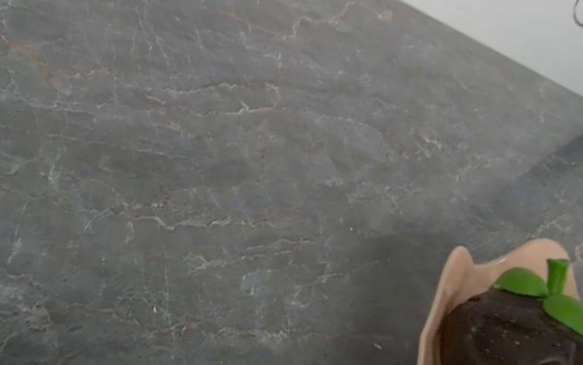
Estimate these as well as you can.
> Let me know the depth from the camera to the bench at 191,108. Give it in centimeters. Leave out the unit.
29.7
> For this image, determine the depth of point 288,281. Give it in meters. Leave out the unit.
0.271
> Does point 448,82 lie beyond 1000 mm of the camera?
no
